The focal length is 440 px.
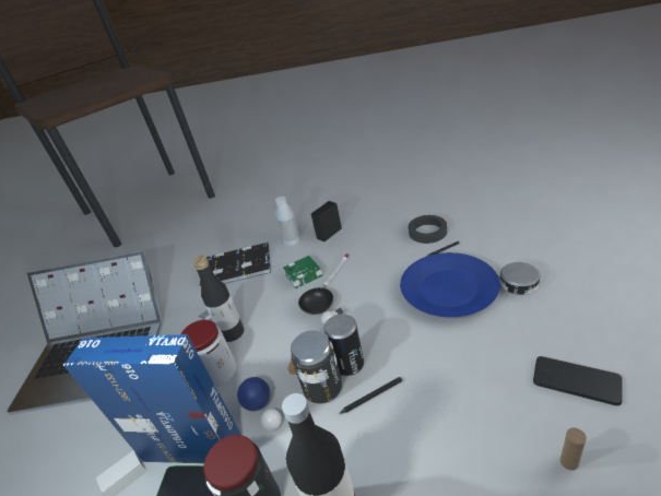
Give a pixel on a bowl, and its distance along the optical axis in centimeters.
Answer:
(316,300), 111.1 centimeters

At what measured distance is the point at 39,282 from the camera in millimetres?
1131

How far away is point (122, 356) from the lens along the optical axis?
0.662 m

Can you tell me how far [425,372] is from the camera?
889mm

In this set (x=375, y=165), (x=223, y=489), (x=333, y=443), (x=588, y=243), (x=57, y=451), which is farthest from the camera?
(x=375, y=165)

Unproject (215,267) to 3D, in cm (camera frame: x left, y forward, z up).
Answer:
(33.7, 129.1, -5.6)

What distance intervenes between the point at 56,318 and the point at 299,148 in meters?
1.160

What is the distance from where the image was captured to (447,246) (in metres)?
1.185

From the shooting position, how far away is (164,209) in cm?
168.9

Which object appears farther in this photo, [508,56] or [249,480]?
[508,56]

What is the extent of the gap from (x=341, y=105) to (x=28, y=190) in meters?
1.589

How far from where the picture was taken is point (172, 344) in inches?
26.15

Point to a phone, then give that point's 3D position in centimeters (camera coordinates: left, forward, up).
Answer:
(579, 380), at (-45.5, 80.5, -24.2)

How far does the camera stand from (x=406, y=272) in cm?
111.2

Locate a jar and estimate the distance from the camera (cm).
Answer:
(212, 350), 89.4 cm

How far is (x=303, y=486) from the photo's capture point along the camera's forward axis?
0.578 meters

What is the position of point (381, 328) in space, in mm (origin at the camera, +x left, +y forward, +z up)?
(-117, 1004, -183)

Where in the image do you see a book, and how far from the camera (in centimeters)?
(240,263), 128.2 centimeters

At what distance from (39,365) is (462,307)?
1.039 metres

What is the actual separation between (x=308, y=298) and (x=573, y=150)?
1061 mm

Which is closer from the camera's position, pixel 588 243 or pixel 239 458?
pixel 239 458
